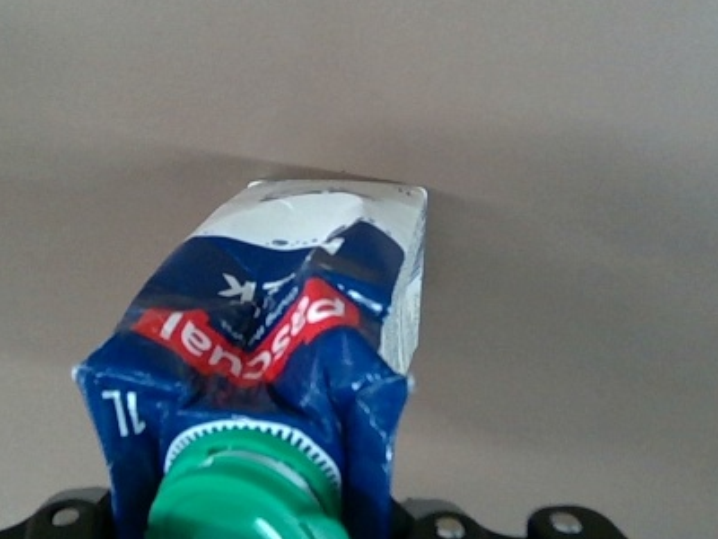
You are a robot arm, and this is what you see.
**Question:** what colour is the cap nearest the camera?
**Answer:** The cap is green.

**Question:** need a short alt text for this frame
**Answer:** A crumpled Pascual carton with a screw cap, seen from a gripper camera against a plain surface.

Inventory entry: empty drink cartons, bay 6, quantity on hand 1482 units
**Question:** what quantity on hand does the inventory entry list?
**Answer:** The entry lists 1482 units on hand.

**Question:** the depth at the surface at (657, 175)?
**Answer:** Approximately 0.295 m.

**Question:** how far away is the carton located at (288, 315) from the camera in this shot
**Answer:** Close to 0.135 m.

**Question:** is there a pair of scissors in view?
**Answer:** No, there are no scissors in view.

